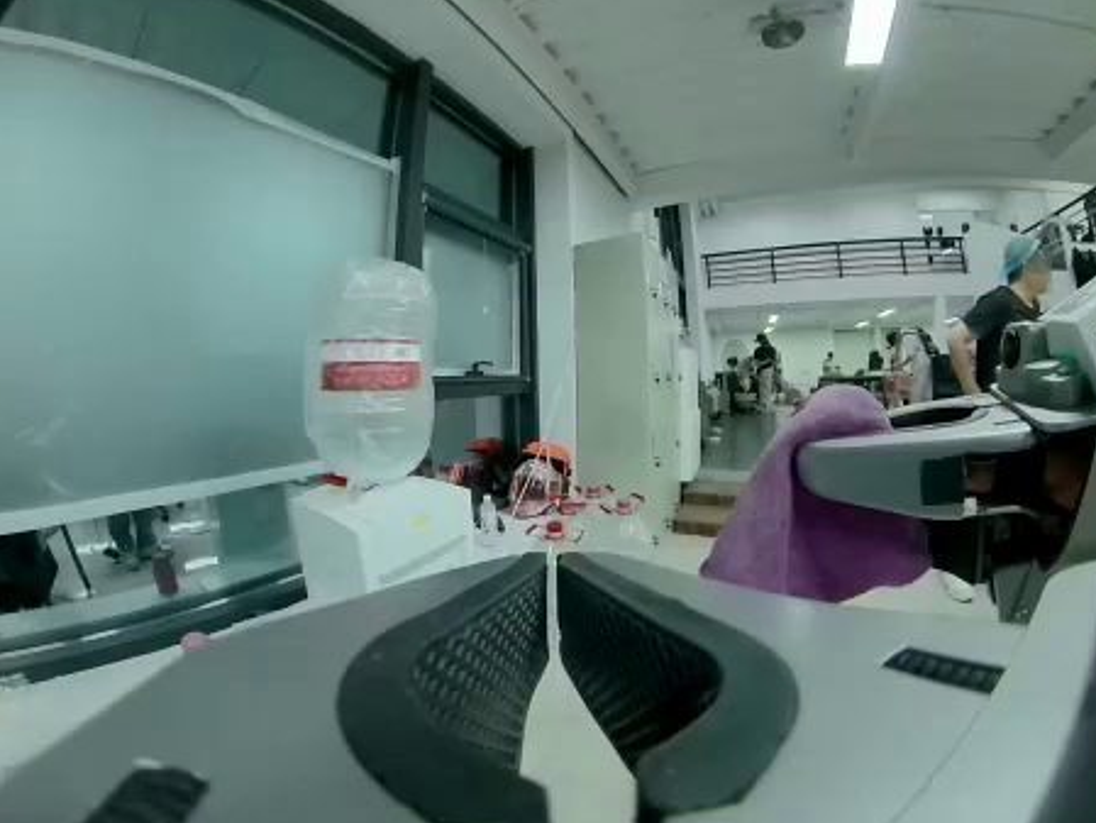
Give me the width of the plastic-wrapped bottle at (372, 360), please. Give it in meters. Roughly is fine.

The plastic-wrapped bottle at (372, 360): about 0.24 m.

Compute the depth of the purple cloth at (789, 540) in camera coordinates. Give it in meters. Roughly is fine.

I'd estimate 0.14 m.

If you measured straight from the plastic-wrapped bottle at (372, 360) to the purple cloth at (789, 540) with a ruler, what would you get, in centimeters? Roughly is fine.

It comes to 67 cm.

